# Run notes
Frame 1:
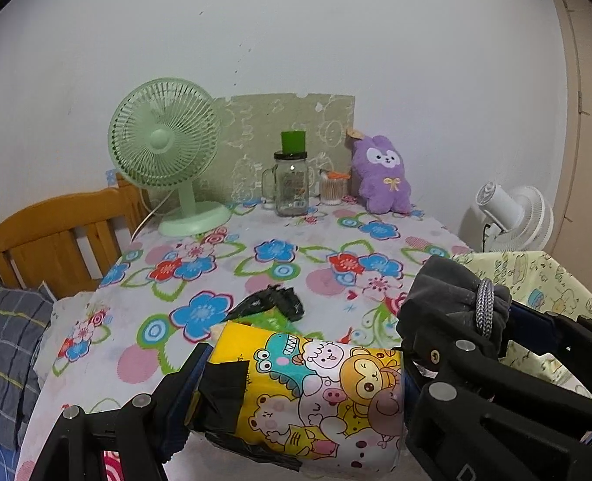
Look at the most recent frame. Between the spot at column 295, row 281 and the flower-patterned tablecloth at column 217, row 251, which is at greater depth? the flower-patterned tablecloth at column 217, row 251
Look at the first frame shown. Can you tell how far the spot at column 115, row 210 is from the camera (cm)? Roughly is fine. approximately 61 centimetres
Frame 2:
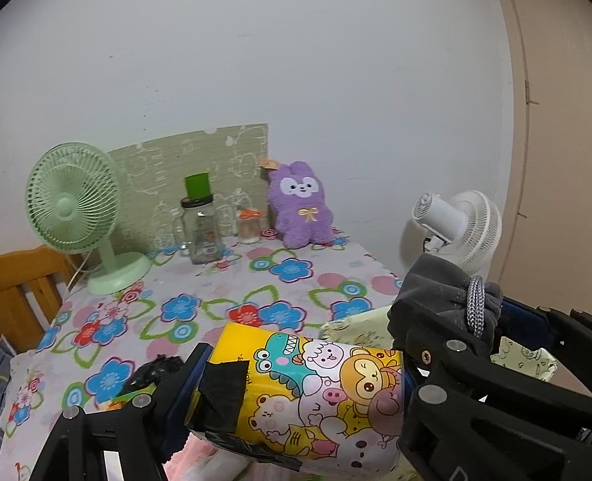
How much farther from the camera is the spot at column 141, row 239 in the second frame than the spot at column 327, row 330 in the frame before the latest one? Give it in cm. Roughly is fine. 34 centimetres
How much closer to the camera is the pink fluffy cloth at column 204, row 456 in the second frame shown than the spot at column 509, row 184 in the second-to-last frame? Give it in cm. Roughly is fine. 61 centimetres
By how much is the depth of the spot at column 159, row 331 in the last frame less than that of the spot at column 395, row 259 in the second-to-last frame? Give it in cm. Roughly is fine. 6 centimetres
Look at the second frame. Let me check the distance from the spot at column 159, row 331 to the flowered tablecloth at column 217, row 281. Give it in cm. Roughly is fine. approximately 16 centimetres
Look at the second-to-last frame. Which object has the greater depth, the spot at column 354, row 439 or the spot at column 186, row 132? the spot at column 186, row 132
